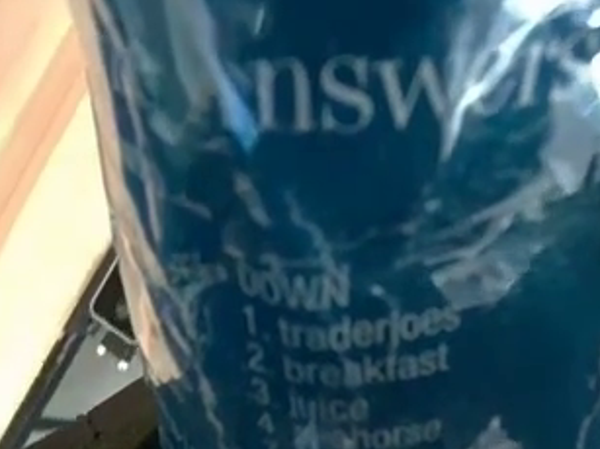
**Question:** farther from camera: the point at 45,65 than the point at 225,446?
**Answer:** yes

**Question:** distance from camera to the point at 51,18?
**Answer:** 12.2 in

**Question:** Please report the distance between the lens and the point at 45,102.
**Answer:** 12.8 in

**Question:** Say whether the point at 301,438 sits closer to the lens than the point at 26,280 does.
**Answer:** yes

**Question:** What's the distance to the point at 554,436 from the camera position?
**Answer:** 2.3 in

